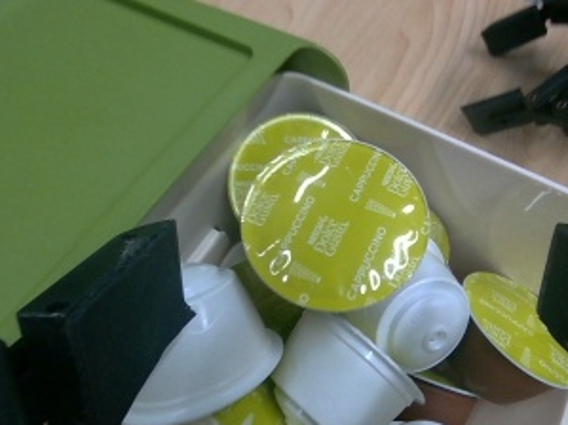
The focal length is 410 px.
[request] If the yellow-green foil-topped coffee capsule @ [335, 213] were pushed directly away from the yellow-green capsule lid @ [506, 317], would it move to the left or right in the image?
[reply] Left.
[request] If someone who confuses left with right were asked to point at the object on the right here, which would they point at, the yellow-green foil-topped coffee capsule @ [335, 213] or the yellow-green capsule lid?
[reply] The yellow-green foil-topped coffee capsule.
